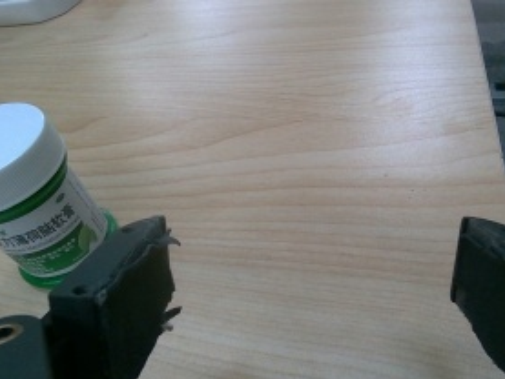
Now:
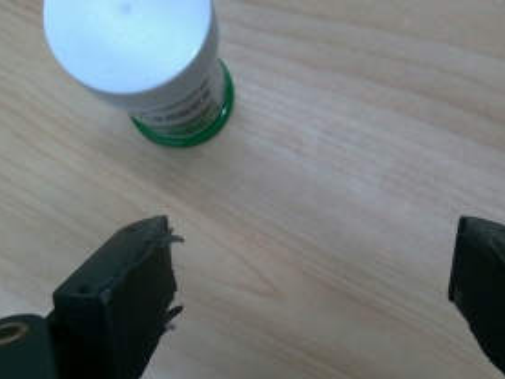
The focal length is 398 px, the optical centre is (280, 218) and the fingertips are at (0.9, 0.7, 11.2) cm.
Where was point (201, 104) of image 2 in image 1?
[66, 222]
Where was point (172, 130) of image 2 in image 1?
[44, 258]
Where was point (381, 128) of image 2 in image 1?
[256, 220]
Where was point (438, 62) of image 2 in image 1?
[292, 165]
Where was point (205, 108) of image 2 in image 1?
[73, 228]
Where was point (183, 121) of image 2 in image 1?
[50, 241]
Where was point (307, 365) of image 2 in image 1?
out of view
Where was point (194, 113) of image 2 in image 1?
[60, 232]
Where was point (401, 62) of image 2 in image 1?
[261, 173]
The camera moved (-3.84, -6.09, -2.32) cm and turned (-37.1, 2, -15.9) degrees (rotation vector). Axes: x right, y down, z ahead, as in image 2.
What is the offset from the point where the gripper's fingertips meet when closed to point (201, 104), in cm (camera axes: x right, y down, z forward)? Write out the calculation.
Match in image 1: (66, 222)
Lens distortion: small
Corrected for the turn = (66, 222) rotated by (37.1, -2, 15.9) degrees = (30, -171)
Shift in y = -171 - 104 = -275 px
Pixels from centre = -171 - 218 = -389 px
Depth = (focal length * move down - pixels from centre * move ahead) / shift = (398 * (-6.09) - (-389) * (-2.32)) / (-275) = (-2423.82 - 902.48) / (-275) = -3326.3 / (-275) = 12.1 cm
Right of the camera = (x - centre x) * depth / focal length = (201 - 280) * 12.1 / 398 = -2.4 cm
Down from the camera = (y - centre y) * depth / focal length = (104 - 218) * 12.1 / 398 = -3.5 cm
From the fingertips = (right, down, depth) - fingertips = (-2.4, -3.5, 12.1) - (0.9, 0.7, 11.2) = (-3.3, -4.2, 0.9) cm
Is that point where the fingertips would close? no
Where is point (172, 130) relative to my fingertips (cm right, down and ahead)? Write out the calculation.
Match in image 1: (44, 258)
Lens distortion: small
Corrected for the turn = (44, 258) rotated by (37.1, -2, 15.9) degrees = (5, -120)
Shift in y = -120 - 130 = -250 px
Pixels from centre = -120 - 218 = -338 px
Depth = (focal length * move down - pixels from centre * move ahead) / shift = (398 * (-6.09) - (-338) * (-2.32)) / (-250) = (-2423.82 - 784.16) / (-250) = -3207.98 / (-250) = 12.8 cm
Right of the camera = (x - centre x) * depth / focal length = (172 - 280) * 12.8 / 398 = -3.5 cm
Down from the camera = (y - centre y) * depth / focal length = (130 - 218) * 12.8 / 398 = -2.8 cm
From the fingertips = (right, down, depth) - fingertips = (-3.5, -2.8, 12.8) - (0.9, 0.7, 11.2) = (-4.4, -3.5, 1.6) cm
Is that point where the fingertips would close? no
